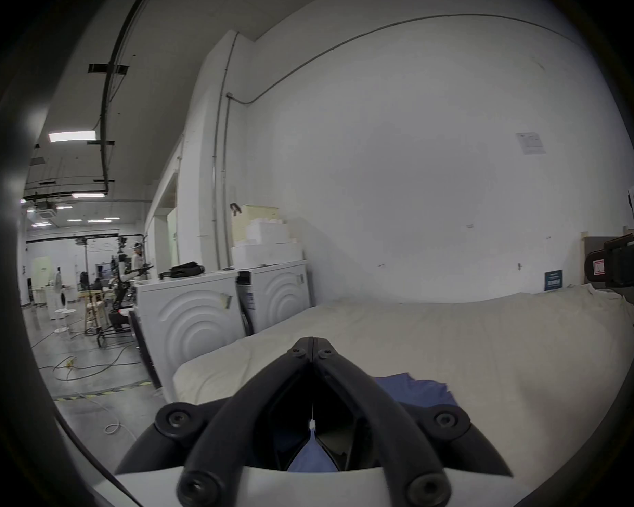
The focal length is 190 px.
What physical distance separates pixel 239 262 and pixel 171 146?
505.0 cm

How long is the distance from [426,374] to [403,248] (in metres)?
0.94

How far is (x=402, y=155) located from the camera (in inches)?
46.61

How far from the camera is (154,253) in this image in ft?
11.47

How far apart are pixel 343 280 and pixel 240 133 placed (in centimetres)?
225.0

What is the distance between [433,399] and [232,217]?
170.8 cm

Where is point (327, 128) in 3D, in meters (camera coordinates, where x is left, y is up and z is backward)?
(-0.102, 1.124, -1.511)

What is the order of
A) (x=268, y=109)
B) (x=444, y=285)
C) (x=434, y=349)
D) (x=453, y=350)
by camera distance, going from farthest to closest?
(x=268, y=109) > (x=444, y=285) > (x=434, y=349) > (x=453, y=350)

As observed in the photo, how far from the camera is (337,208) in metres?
1.53

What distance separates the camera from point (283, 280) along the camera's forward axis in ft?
4.40

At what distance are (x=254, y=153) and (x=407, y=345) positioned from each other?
2427 mm

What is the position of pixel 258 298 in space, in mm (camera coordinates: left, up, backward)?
(359, -280, -1142)

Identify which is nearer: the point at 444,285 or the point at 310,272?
the point at 444,285

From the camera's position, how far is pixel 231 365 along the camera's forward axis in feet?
2.04

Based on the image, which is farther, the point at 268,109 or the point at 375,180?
the point at 268,109

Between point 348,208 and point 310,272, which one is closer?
point 348,208

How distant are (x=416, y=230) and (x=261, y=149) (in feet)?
6.24

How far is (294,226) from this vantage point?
5.906ft

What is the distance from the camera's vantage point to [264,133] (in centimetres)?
199.3

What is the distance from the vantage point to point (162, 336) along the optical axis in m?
0.63

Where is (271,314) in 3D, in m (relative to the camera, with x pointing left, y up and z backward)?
(0.298, -0.404, -1.211)

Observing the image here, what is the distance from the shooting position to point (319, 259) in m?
1.66

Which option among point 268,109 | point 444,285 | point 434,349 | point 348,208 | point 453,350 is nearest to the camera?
point 453,350
